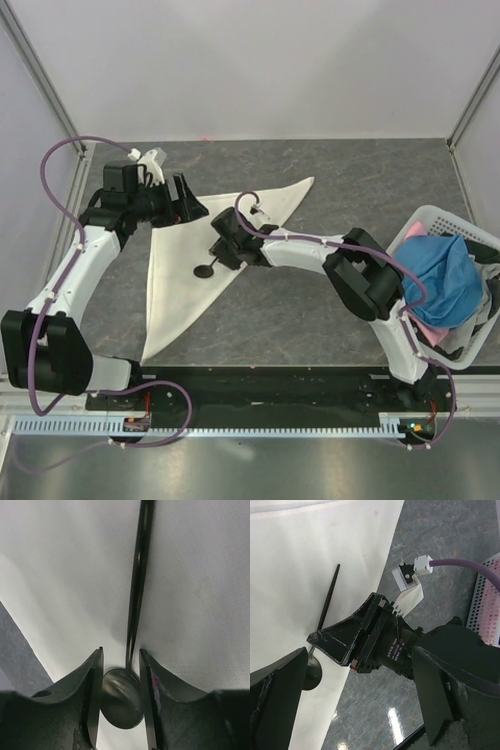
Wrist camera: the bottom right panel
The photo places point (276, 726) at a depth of 9.2cm.
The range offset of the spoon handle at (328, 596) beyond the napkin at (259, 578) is 6.0cm.
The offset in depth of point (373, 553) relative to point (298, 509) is 8.5cm.
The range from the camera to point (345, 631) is 26.8cm.
